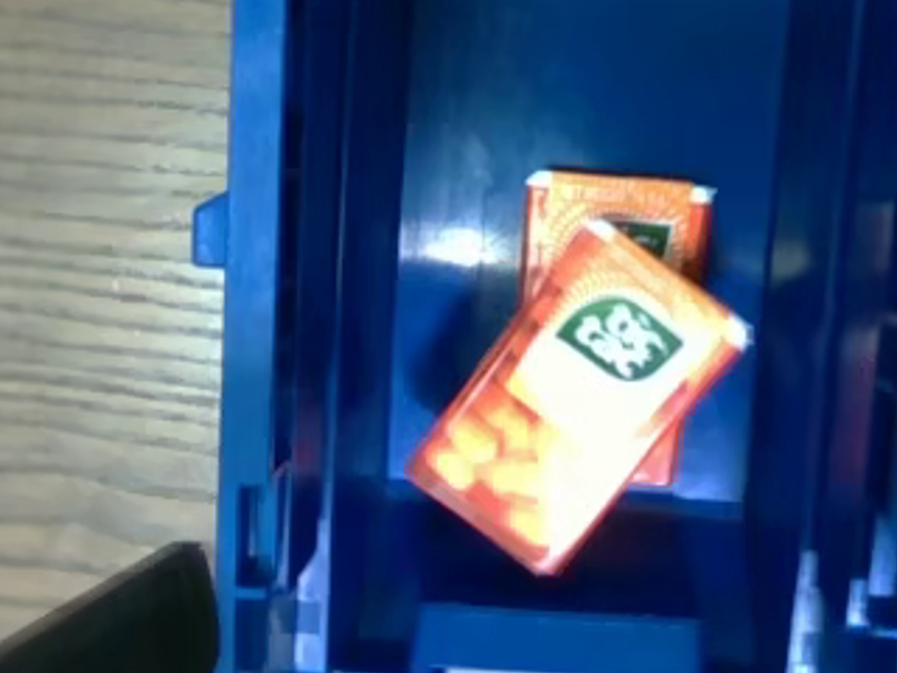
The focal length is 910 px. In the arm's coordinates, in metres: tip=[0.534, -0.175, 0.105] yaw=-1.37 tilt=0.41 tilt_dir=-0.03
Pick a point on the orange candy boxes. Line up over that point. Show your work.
Orange candy boxes: at (581, 408)
Going straight down, the gripper lands at: (552, 460)
Error right in the image: about 0.005 m
Error up in the image: about 0.008 m
Image right, in the arm's axes = (cos(yaw), sin(yaw)) = (cos(-1.37), sin(-1.37)) = (0.199, -0.980)
Image up, in the arm's axes = (-sin(yaw), cos(yaw)) = (0.980, 0.199)
Move = error right * image right + error up * image up = 0.005 * (0.199, -0.980) + 0.008 * (0.980, 0.199) = (0.009, -0.003) m
Goal = tip + move = (0.534, -0.175) + (0.009, -0.003) = (0.543, -0.178) m
Length of the move = sqrt(0.009^2 + (-0.003)^2) = 0.009 m
Lined up to begin with (within 0.02 m)? 0.009 < 0.02, so yes
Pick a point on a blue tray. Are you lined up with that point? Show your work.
Blue tray: at (273, 186)
Going straight down, the gripper lands at: (552, 460)
Error right in the image: about -0.035 m
Error up in the image: about 0.044 m
Image right, in the arm's axes = (cos(yaw), sin(yaw)) = (cos(-1.37), sin(-1.37)) = (0.199, -0.980)
Image up, in the arm's axes = (-sin(yaw), cos(yaw)) = (0.980, 0.199)
Move = error right * image right + error up * image up = -0.035 * (0.199, -0.980) + 0.044 * (0.980, 0.199) = (0.036, 0.043) m
Goal = tip + move = (0.534, -0.175) + (0.036, 0.043) = (0.570, -0.132) m
Length of the move = sqrt(0.036^2 + 0.043^2) = 0.056 m
Lined up (within 0.02 m)? 0.056 >= 0.02, so no
